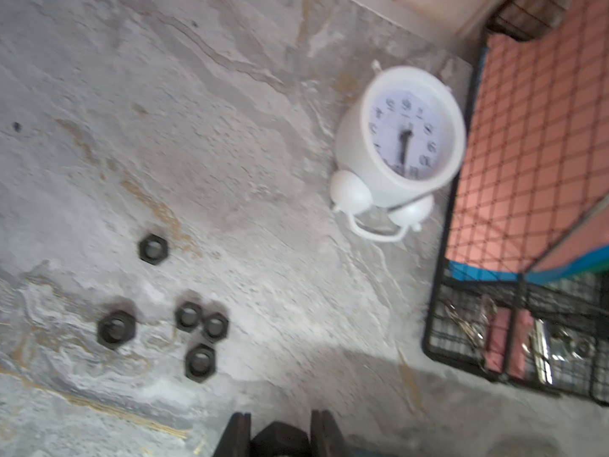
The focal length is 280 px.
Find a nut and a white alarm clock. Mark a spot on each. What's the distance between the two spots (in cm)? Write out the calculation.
Nut: at (199, 362), depth ≈ 19.5 cm
White alarm clock: at (402, 129), depth ≈ 21.2 cm
Gap in the image plane ≈ 21.5 cm
Depth gap = 21.2 − 19.5 = 1.7 cm
Straight-line distance = √(gap in the image plane² + depth gap²) = √(21.5² + 1.7²) = 21.6 cm
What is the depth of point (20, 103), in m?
0.184
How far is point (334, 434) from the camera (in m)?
0.077
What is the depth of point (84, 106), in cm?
19.2
